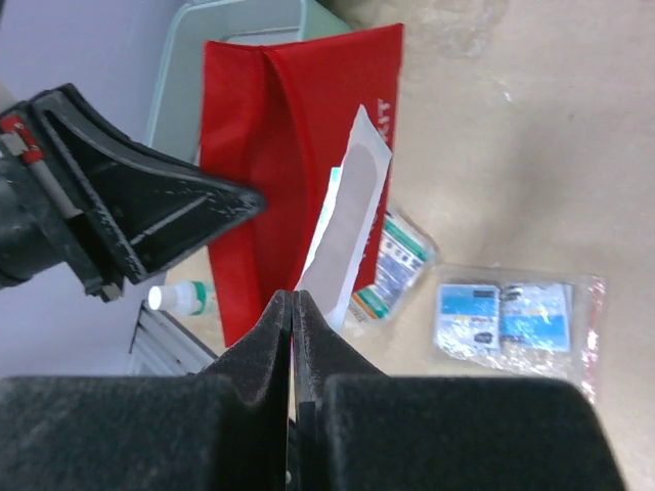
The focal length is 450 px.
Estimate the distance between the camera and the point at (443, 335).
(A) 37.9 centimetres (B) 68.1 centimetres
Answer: (A)
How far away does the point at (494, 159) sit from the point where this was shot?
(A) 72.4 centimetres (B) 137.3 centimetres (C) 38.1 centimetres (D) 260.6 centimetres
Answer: (C)
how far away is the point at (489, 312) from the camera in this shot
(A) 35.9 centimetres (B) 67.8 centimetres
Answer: (A)
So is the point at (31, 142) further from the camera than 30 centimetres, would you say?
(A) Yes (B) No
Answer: (B)
